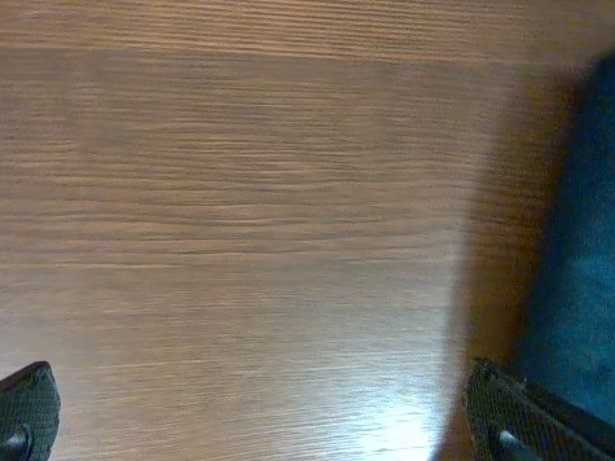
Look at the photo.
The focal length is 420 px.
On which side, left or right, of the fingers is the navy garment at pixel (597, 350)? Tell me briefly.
Looks like right.
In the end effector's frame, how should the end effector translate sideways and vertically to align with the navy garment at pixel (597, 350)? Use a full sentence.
The gripper should go 17.0 cm to the right and 7.3 cm down.
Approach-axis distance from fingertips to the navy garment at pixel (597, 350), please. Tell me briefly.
Roughly 9.3 cm.
